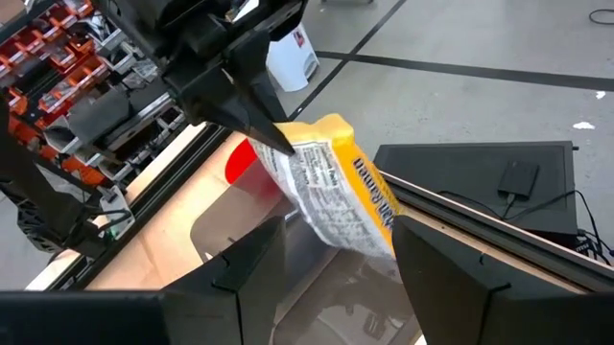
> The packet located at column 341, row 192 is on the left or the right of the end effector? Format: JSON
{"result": "right"}
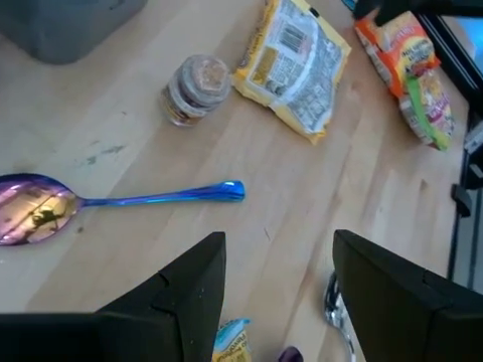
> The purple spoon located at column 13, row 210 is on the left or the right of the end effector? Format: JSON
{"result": "left"}
